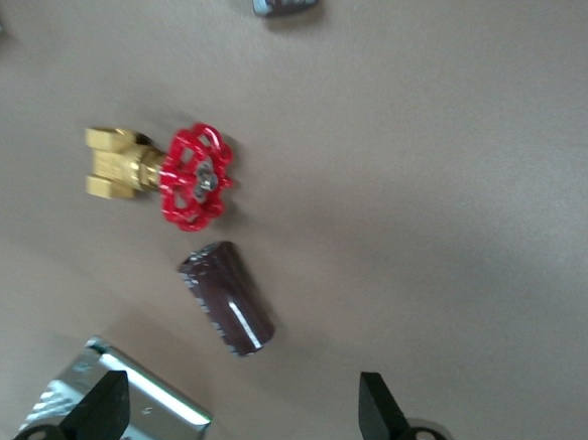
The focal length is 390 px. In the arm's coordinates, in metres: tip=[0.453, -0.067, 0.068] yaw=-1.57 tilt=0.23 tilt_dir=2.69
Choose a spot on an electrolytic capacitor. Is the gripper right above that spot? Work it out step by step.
Electrolytic capacitor: pixel (229, 299)
Spot straight below the gripper: (260, 328)
Error right in the image ≈ -0.016 m
Error up in the image ≈ 0.019 m
Image right, in the arm's axes = (cos(yaw), sin(yaw)) = (cos(-1.57), sin(-1.57)) = (0.001, -1.000)
Image up, in the arm's axes = (-sin(yaw), cos(yaw)) = (1.000, 0.001)
Move = error right × image right + error up × image up = -0.016 × (0.001, -1.000) + 0.019 × (1.000, 0.001) = (0.019, 0.016) m
New position = tip + move = (0.453, -0.067) + (0.019, 0.016) = (0.472, -0.051) m
Length of the move = √(0.019² + 0.016²) = 0.025 m
Lined up (within 0.02 m)? 0.025 ≥ 0.02, so no
